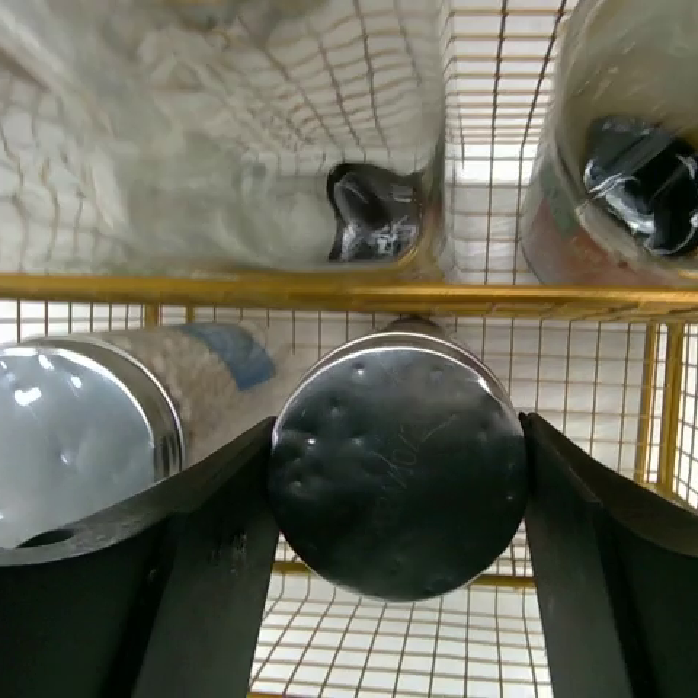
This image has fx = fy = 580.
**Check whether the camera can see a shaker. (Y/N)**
Y

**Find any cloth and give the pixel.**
I don't see the cloth anywhere in the frame.

